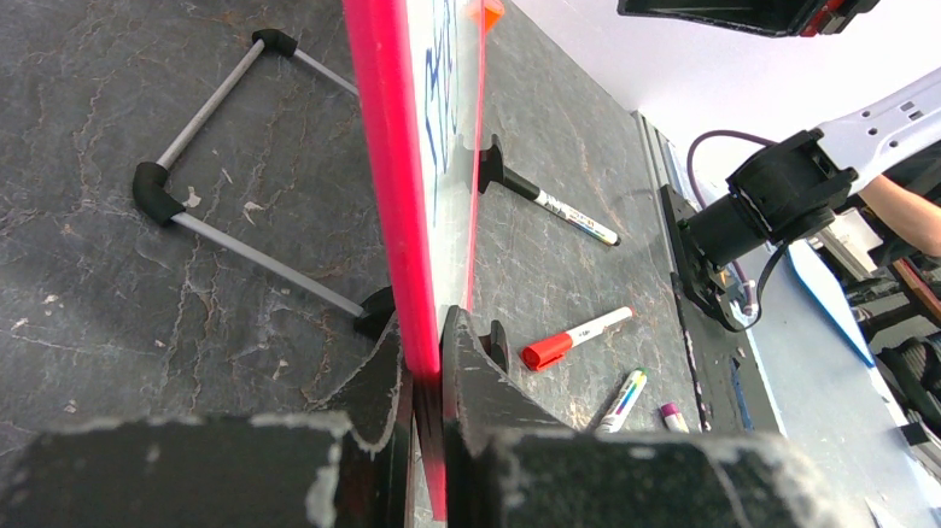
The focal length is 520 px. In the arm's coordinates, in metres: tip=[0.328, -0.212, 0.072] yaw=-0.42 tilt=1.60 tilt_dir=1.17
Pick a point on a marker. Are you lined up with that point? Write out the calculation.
Marker: pixel (544, 351)
Spot straight below the gripper: (324, 409)
Gap right in the image ≈ 0.120 m
Gap up in the image ≈ 0.063 m
Image right, in the arm's axes = (cos(yaw), sin(yaw)) = (cos(-0.42), sin(-0.42)) = (0.913, -0.408)
Image up, in the arm's axes = (-sin(yaw), cos(yaw)) = (0.408, 0.913)
Move = gap right × image right + gap up × image up = 0.120 × (0.913, -0.408) + 0.063 × (0.408, 0.913) = (0.135, 0.009) m
New position = tip + move = (0.328, -0.212) + (0.135, 0.009) = (0.463, -0.203) m
Length of the move = √(0.135² + 0.009²) = 0.135 m
Lined up (within 0.02 m)? 0.135 ≥ 0.02, so no
